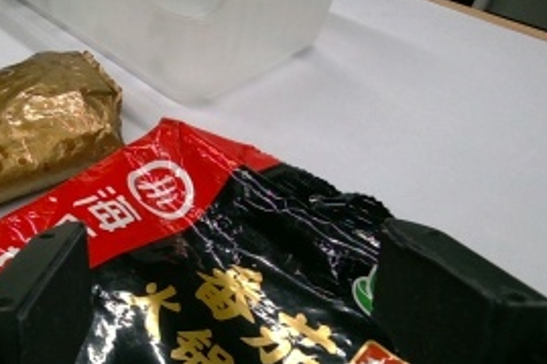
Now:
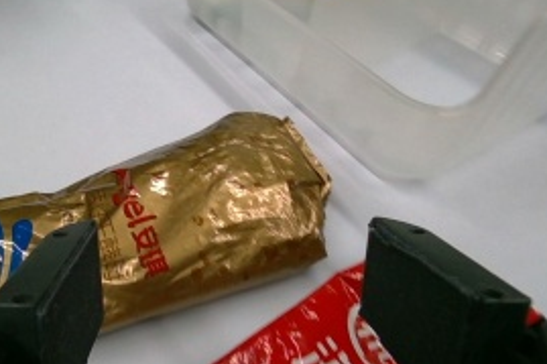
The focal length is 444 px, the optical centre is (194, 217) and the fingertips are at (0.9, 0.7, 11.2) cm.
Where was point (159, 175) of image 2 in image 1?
out of view
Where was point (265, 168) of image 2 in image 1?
[60, 82]
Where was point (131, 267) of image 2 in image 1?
out of view
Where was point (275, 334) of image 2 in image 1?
[61, 189]
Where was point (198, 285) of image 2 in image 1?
out of view
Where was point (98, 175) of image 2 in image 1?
out of view
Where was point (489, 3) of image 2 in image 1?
out of view
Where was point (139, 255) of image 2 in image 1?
out of view
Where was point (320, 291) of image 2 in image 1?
[103, 161]
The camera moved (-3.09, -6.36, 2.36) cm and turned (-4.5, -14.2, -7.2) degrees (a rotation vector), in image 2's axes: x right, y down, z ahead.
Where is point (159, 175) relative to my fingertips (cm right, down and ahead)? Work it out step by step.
In image 1: out of view, so can't triangulate
Estimated depth ≈ 18.7 cm
Right of the camera = (x - centre x) · depth / focal length = (159 - 194) · 18.7 / 444 = -1.5 cm
Down from the camera = (y - centre y) · depth / focal length = (175 - 217) · 18.7 / 444 = -1.8 cm
Offset = (right, down, depth) - fingertips = (-1.5, -1.8, 18.7) - (0.9, 0.7, 11.2) = (-2.4, -2.5, 7.5) cm
Is that point where the fingertips would close? no
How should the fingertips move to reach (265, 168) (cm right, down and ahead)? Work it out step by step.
In image 1: (60, 82)
Lens distortion: small
With the camera's turn undone = (60, 82) rotated by (4.5, 14.2, 7.2) degrees = (191, 40)
Disparity in y = 40 - 168 = -128 px
Pixels from centre = 40 - 217 = -177 px
Depth = (focal length · move down - pixels from centre · move ahead) / disparity = (444 · (-6.36) - (-177) · 2.36) / (-128) = (-2823.84 - (-417.72)) / (-128) = -2406.12 / (-128) = 18.8 cm
Right of the camera = (x - centre x) · depth / focal length = (265 - 194) · 18.8 / 444 = 3.0 cm
Down from the camera = (y - centre y) · depth / focal length = (168 - 217) · 18.8 / 444 = -2.1 cm
Offset = (right, down, depth) - fingertips = (3.0, -2.1, 18.8) - (0.9, 0.7, 11.2) = (2.1, -2.8, 7.6) cm
Is that point where the fingertips would close? no
